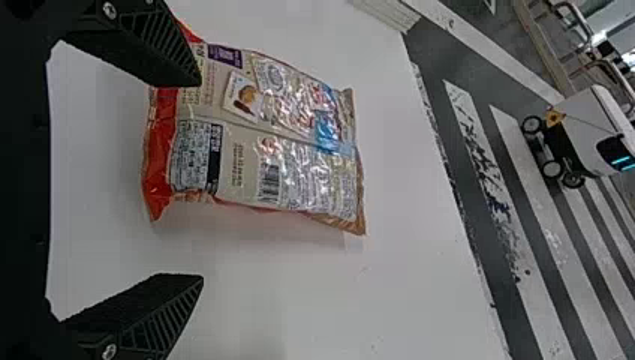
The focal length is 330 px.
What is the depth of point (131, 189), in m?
0.24
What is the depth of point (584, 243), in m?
3.02
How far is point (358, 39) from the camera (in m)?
0.56
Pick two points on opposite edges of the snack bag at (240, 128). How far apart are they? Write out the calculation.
Actual size ≈ 18.9 cm
Edges: (147, 123), (353, 136)
Size in the image = √((353 − 147)² + (136 − 123)²) = 206 px
